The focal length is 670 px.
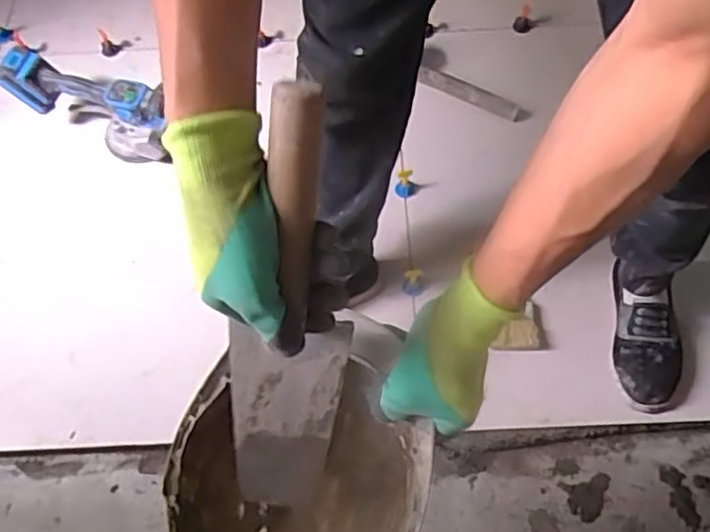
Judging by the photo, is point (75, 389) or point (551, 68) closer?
point (75, 389)

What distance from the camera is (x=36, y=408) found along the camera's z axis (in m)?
0.98

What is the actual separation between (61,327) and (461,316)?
786 mm

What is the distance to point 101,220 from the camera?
112.7 cm

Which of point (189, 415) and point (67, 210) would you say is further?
point (67, 210)

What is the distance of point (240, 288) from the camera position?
15.65 inches

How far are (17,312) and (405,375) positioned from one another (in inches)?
31.66

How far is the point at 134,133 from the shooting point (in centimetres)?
111.2

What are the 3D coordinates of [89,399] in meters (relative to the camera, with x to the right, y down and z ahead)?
(-0.391, 0.197, 0.991)

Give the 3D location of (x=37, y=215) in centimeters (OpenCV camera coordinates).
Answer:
(-53.9, -8.5, 113.8)

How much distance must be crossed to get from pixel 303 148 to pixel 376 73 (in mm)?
332

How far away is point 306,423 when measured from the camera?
1.801ft

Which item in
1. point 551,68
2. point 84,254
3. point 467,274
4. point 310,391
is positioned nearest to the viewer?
point 467,274

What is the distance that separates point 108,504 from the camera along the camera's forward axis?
0.94 metres

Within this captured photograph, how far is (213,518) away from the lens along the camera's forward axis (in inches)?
22.76

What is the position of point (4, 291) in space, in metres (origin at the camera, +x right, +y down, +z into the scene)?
(-0.562, 0.041, 1.077)

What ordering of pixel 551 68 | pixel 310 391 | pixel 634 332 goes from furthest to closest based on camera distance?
pixel 551 68, pixel 634 332, pixel 310 391

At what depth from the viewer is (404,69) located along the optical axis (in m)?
0.73

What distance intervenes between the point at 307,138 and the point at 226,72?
0.194 feet

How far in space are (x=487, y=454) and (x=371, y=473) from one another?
0.36 meters

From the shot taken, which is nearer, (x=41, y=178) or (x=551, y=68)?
(x=41, y=178)

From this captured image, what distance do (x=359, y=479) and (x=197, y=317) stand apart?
1.554ft

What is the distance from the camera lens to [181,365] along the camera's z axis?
1006 mm
